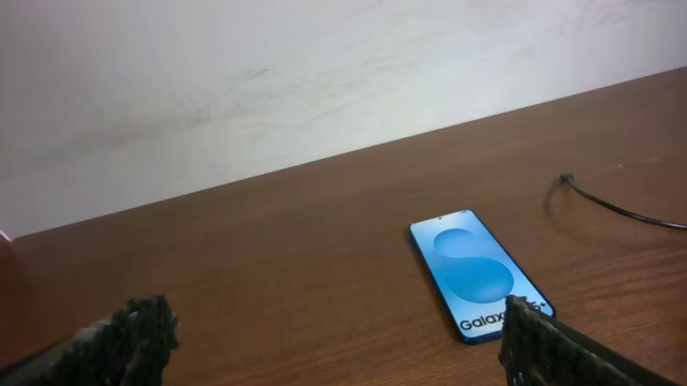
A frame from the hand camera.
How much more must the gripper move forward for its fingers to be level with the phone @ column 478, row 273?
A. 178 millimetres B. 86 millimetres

A.

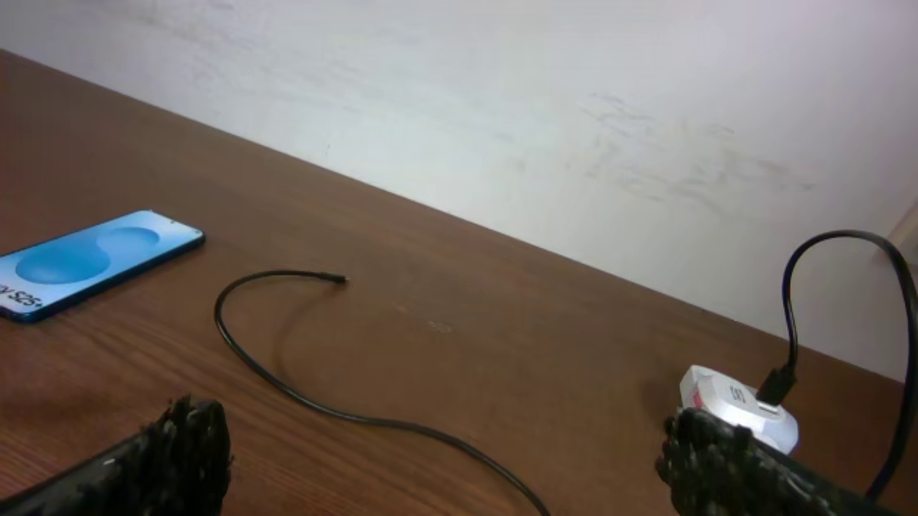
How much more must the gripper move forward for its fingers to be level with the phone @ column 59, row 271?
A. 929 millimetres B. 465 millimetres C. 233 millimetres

C.

